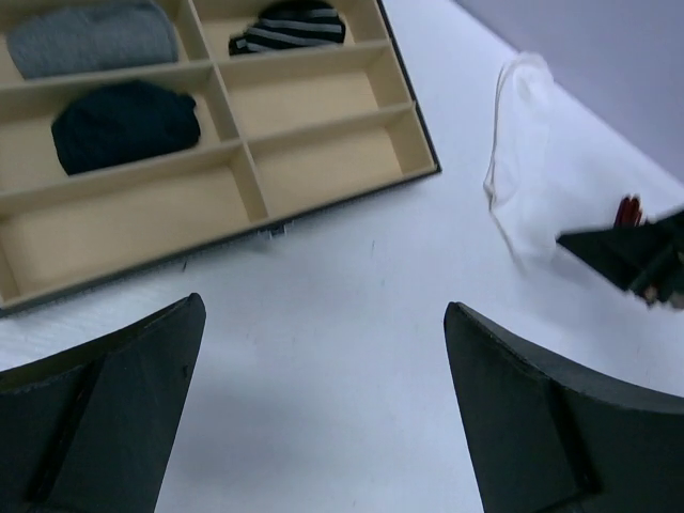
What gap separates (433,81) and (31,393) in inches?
18.27

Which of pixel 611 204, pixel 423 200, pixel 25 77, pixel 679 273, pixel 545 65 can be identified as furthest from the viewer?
pixel 611 204

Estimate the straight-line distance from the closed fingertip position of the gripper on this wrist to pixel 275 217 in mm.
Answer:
161

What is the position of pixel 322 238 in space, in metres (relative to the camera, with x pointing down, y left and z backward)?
(-0.018, 0.016, -0.368)

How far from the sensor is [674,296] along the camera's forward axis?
0.353 meters

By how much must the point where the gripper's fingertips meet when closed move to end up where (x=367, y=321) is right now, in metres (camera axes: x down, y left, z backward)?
(0.038, -0.030, -0.229)

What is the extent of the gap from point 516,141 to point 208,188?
366 mm

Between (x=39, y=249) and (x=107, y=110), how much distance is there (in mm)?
101

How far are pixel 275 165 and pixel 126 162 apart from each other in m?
0.119

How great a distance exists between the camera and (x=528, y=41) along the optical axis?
51.0 centimetres

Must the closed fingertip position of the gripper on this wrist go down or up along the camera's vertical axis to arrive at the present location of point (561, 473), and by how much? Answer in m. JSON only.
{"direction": "down", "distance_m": 0.019}

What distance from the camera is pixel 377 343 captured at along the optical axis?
38.1cm

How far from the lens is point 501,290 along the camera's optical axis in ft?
1.508

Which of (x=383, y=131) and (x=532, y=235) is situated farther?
(x=532, y=235)

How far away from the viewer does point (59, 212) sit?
10.81 inches

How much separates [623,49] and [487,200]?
24.6cm

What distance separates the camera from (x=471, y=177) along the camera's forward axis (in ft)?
1.506

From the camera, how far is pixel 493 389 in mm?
103

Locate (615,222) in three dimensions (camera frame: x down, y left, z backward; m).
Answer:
(-0.051, -0.381, -0.575)

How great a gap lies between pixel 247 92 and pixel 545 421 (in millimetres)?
337

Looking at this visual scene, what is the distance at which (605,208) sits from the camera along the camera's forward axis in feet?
1.866

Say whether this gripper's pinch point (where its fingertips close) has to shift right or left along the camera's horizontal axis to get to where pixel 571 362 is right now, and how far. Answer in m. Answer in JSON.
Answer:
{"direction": "right", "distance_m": 0.057}

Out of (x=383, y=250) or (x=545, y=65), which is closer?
(x=383, y=250)

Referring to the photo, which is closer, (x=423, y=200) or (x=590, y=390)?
(x=590, y=390)

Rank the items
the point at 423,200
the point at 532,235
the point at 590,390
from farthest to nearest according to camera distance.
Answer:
the point at 532,235 > the point at 423,200 > the point at 590,390

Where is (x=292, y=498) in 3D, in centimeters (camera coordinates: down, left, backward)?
(18.9, 3.8, -32.8)

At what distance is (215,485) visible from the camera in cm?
30.4
